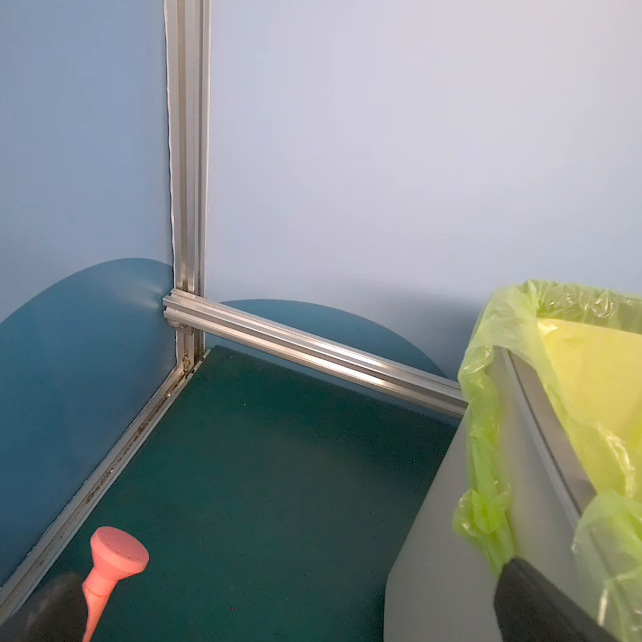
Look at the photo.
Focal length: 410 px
Input: From the camera's perspective, does the pink watering can seen at (114, 556) sit right or left of the hand?
A. left
B. right
Output: A. left
Input: which direction does the bin seen at (430, 553) need to be dragged to reach the pink watering can seen at (114, 556), right or left?
A. right
B. left
Output: B. left
Input: would the gripper's fingertips end up short of the pink watering can seen at (114, 556) after going 12 inches forward?
A. Yes
B. No
Output: B. No
